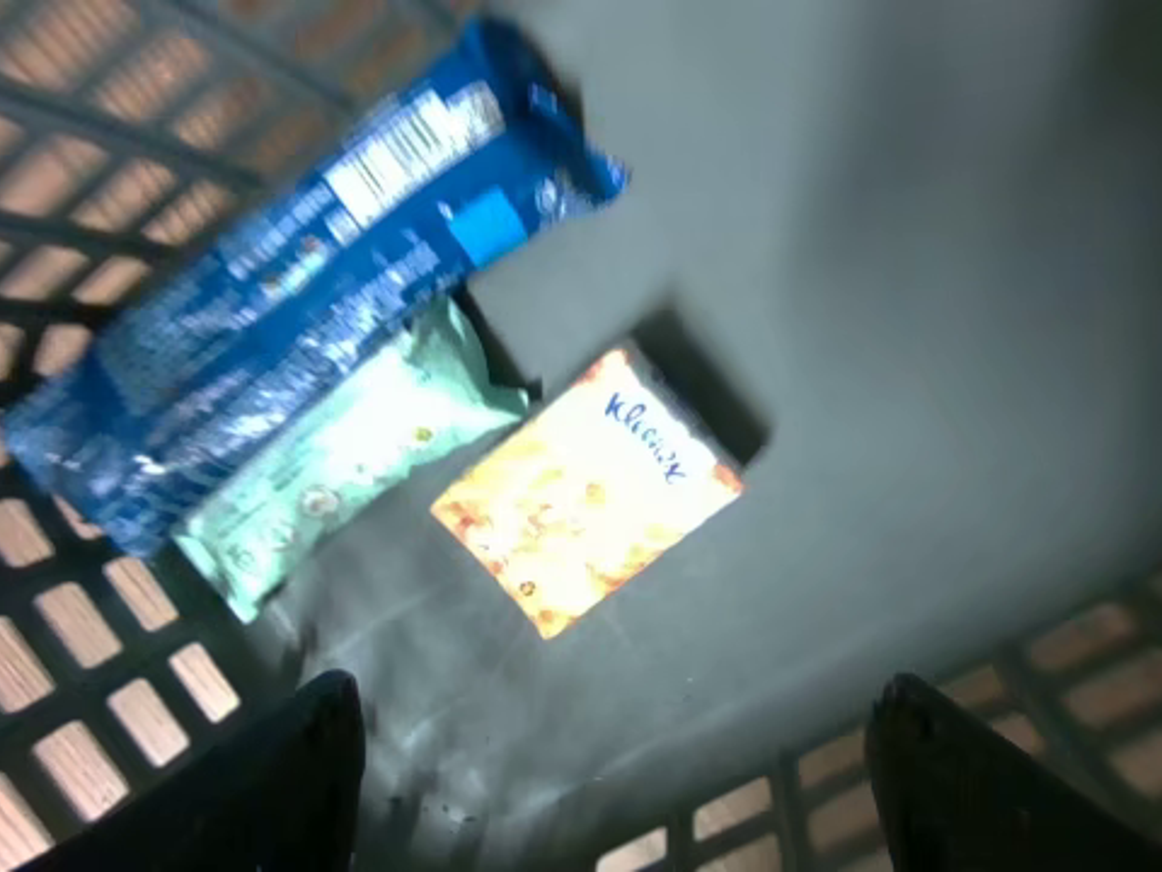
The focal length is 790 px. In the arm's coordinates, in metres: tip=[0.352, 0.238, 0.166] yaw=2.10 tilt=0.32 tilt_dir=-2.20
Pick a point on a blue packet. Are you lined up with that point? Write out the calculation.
Blue packet: pixel (468, 168)
Spot straight below the gripper: (668, 493)
Offset right in the image ≈ -0.054 m
Offset up in the image ≈ 0.085 m
Image right, in the arm's axes = (cos(yaw), sin(yaw)) = (cos(2.10), sin(2.10)) = (-0.505, 0.863)
Image up, in the arm's axes = (-sin(yaw), cos(yaw)) = (-0.863, -0.505)
Move = offset right · image right + offset up · image up = -0.054 · (-0.505, 0.863) + 0.085 · (-0.863, -0.505) = (-0.046, -0.090) m
Goal = tip + move = (0.352, 0.238) + (-0.046, -0.090) = (0.306, 0.148) m
Distance to move = √((-0.046)² + (-0.090)²) = 0.101 m
Lined up (within 0.02 m)? 0.101 ≥ 0.02, so no
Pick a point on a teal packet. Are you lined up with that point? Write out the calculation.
Teal packet: pixel (415, 408)
Spot straight below the gripper: (668, 493)
Offset right in the image ≈ -0.071 m
Offset up in the image ≈ 0.021 m
Image right, in the arm's axes = (cos(yaw), sin(yaw)) = (cos(2.10), sin(2.10)) = (-0.505, 0.863)
Image up, in the arm's axes = (-sin(yaw), cos(yaw)) = (-0.863, -0.505)
Move = offset right · image right + offset up · image up = -0.071 · (-0.505, 0.863) + 0.021 · (-0.863, -0.505) = (0.018, -0.072) m
Goal = tip + move = (0.352, 0.238) + (0.018, -0.072) = (0.370, 0.166) m
Distance to move = √(0.018² + (-0.072)²) = 0.074 m
Lined up (within 0.02 m)? 0.074 ≥ 0.02, so no
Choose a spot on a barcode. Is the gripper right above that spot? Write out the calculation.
Barcode: pixel (429, 134)
Spot straight below the gripper: (668, 493)
Offset right in the image ≈ -0.063 m
Offset up in the image ≈ 0.094 m
Image right, in the arm's axes = (cos(yaw), sin(yaw)) = (cos(2.10), sin(2.10)) = (-0.505, 0.863)
Image up, in the arm's axes = (-sin(yaw), cos(yaw)) = (-0.863, -0.505)
Move = offset right · image right + offset up · image up = -0.063 · (-0.505, 0.863) + 0.094 · (-0.863, -0.505) = (-0.049, -0.102) m
Goal = tip + move = (0.352, 0.238) + (-0.049, -0.102) = (0.303, 0.136) m
Distance to move = √((-0.049)² + (-0.102)²) = 0.113 m
Lined up (within 0.02 m)? 0.113 ≥ 0.02, so no
